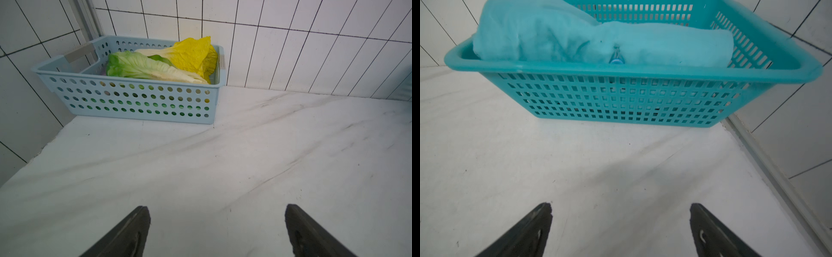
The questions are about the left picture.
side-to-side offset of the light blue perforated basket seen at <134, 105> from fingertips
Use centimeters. 14.0 centimeters to the left
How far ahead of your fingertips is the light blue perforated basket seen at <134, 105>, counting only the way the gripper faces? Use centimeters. around 18.5 centimeters
